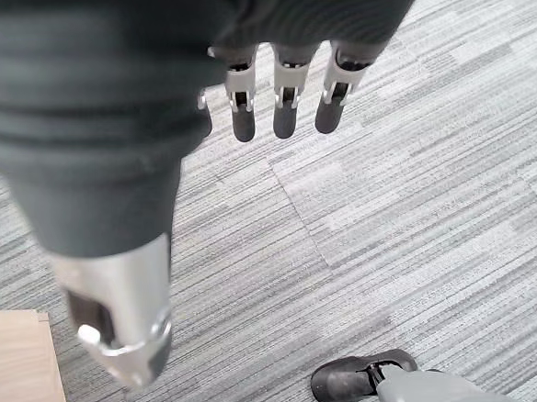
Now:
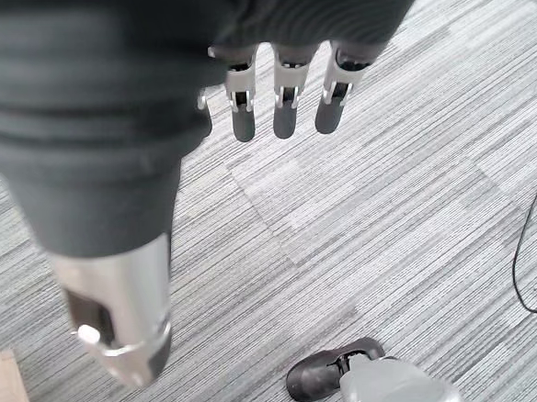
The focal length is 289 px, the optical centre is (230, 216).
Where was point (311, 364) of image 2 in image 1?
[338, 368]
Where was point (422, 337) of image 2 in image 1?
[457, 356]
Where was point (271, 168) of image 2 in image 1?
[314, 168]
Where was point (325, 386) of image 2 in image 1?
[351, 392]
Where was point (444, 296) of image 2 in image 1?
[485, 318]
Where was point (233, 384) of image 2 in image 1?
[255, 376]
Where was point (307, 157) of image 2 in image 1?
[351, 160]
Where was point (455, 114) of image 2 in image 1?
[512, 132]
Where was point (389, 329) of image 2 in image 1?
[423, 343]
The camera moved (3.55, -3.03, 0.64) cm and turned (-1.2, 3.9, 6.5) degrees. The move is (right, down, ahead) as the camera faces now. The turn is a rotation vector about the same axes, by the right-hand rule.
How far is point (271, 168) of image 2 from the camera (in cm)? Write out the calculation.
Match in image 1: (314, 168)
Lens distortion: small
With the camera's turn undone = (314, 168) rotated by (1.2, -3.9, -6.5) degrees = (287, 155)
Disparity in x = 287 - 271 = 16 px
Pixels from centre = 287 - 230 = 57 px
Depth = (focal length · move right - pixels from centre · move ahead) / disparity = (289 · 3.55 - 57 · 0.64) / 16 = (1025.95 - 36.48) / 16 = 989.47 / 16 = 61.8 cm
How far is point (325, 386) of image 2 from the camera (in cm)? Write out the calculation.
Match in image 1: (351, 392)
Lens distortion: small
With the camera's turn undone = (351, 392) rotated by (1.2, -3.9, -6.5) degrees = (345, 366)
Disparity in x = 345 - 325 = 20 px
Pixels from centre = 345 - 230 = 115 px
Depth = (focal length · move right - pixels from centre · move ahead) / disparity = (289 · 3.55 - 115 · 0.64) / 20 = (1025.95 - 73.6) / 20 = 952.35 / 20 = 47.6 cm
